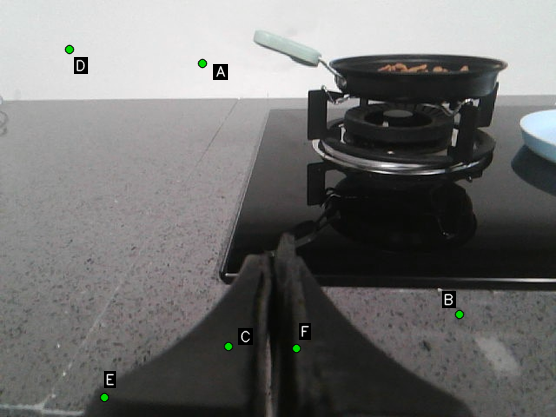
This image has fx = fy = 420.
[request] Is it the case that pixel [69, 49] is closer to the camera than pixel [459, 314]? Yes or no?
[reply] no
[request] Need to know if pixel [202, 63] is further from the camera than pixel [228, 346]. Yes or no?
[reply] yes
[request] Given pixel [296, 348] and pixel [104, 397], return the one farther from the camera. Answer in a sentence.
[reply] Comparing pixel [104, 397] and pixel [296, 348], the more distant object is pixel [296, 348].
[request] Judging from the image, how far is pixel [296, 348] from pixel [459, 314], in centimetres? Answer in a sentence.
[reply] The direct distance between pixel [296, 348] and pixel [459, 314] works out to 17.9 cm.
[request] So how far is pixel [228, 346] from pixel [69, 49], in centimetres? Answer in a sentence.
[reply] Pixel [69, 49] lies at a distance from pixel [228, 346] of about 75.6 cm.
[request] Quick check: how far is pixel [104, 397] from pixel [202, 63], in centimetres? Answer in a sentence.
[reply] The 3D distance between pixel [104, 397] and pixel [202, 63] comes to 69.9 cm.
